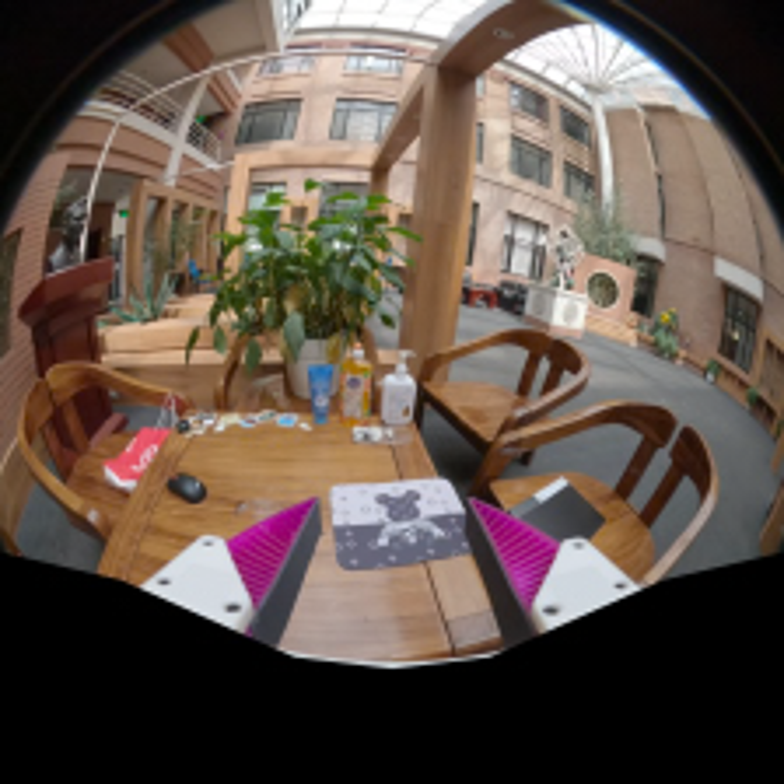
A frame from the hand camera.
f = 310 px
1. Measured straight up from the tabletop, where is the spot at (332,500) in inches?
approx. 0 inches
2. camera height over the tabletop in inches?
approx. 17 inches
